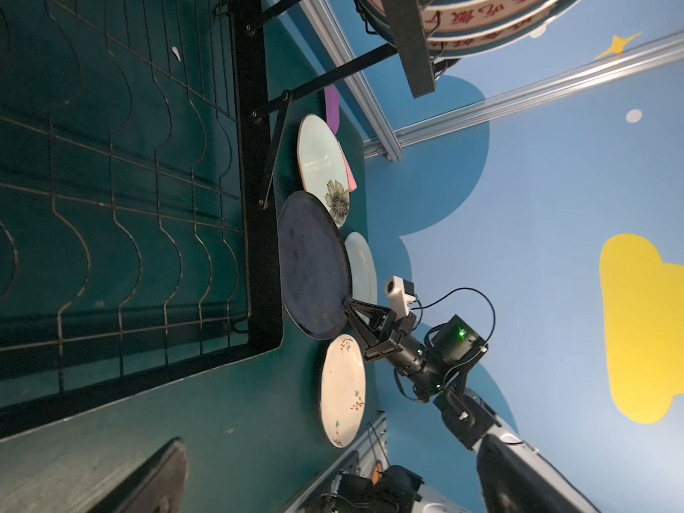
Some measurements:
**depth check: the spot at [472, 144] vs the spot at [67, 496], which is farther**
the spot at [472, 144]

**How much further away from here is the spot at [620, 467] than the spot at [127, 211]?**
0.335 m

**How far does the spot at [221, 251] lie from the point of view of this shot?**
0.331 m

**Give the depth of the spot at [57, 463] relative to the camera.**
0.179 m

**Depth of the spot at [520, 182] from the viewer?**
0.744 m

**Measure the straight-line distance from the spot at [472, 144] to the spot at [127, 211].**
0.806 m

